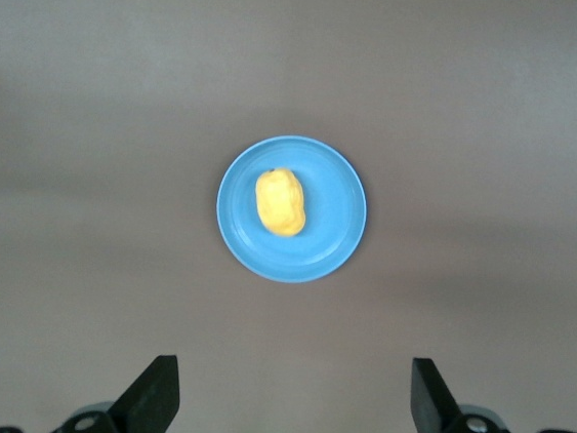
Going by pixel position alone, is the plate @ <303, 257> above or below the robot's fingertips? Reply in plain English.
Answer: In the picture, the plate @ <303, 257> is above the robot's fingertips.
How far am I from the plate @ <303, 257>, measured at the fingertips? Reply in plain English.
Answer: Right now, the plate @ <303, 257> is 39 cm from the gripper tips.
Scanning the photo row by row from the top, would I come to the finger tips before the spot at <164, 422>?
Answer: Yes.
